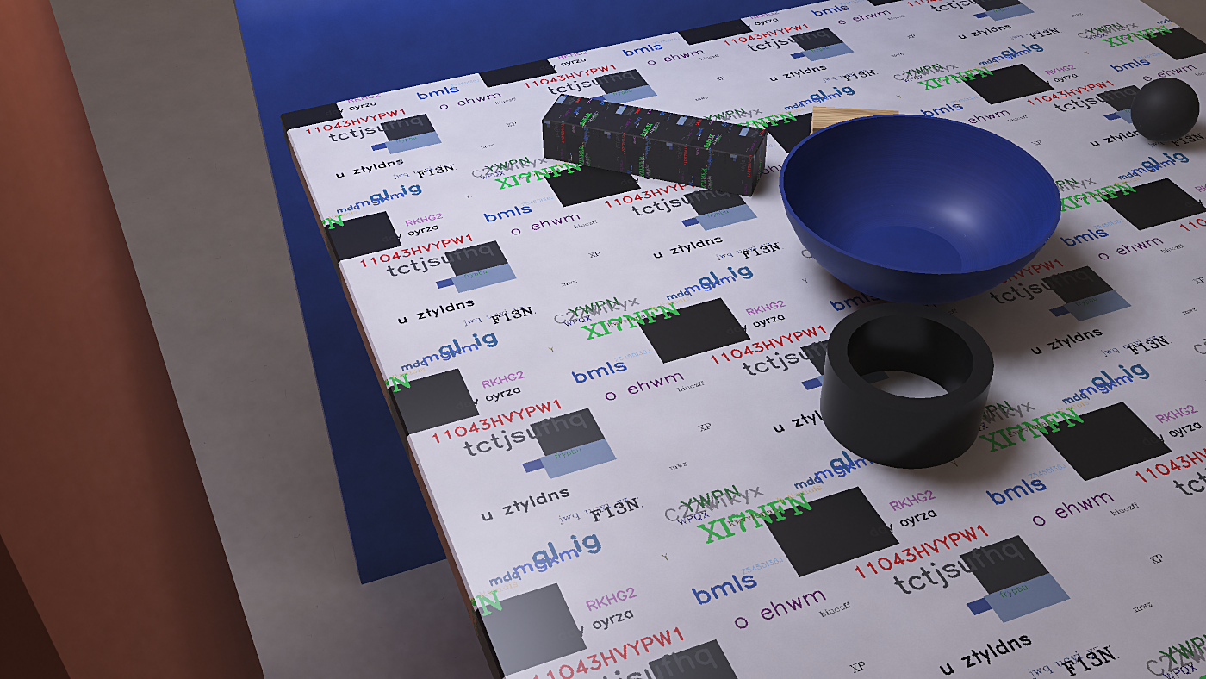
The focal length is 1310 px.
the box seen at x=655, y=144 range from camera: 40 inches
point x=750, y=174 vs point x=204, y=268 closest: Point x=750, y=174
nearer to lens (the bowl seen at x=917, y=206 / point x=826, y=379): Point x=826, y=379
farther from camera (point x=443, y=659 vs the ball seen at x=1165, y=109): Point x=443, y=659
